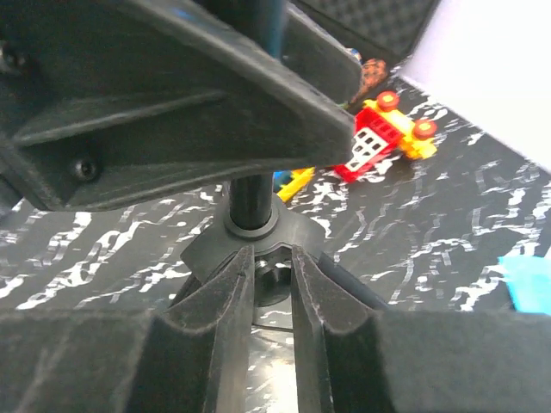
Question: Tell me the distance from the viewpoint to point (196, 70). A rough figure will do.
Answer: Depth: 7 cm.

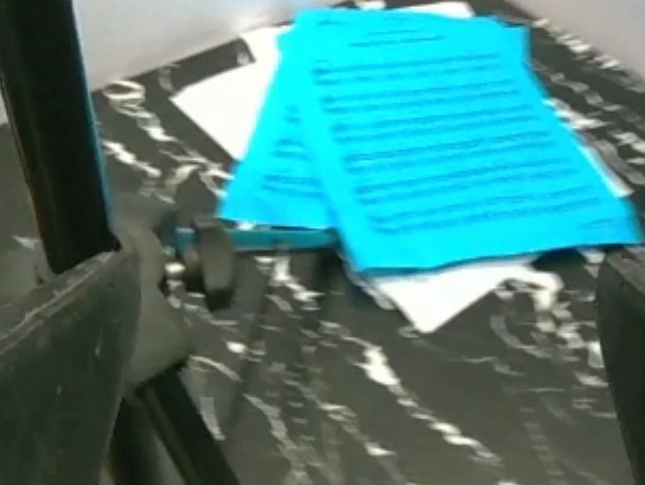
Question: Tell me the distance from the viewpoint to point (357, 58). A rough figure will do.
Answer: Depth: 71 cm.

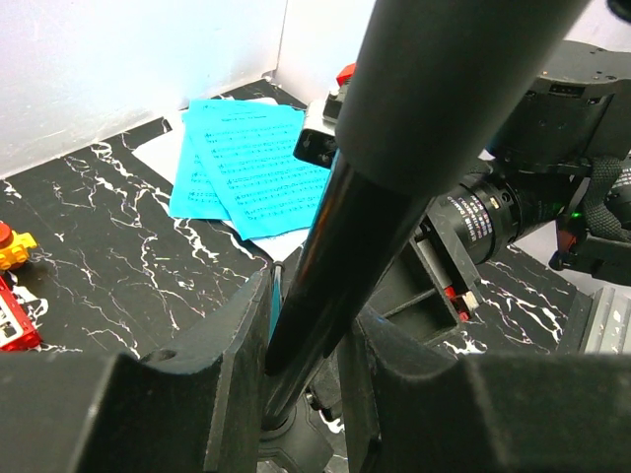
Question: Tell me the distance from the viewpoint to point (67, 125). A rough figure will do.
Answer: Depth: 54 cm.

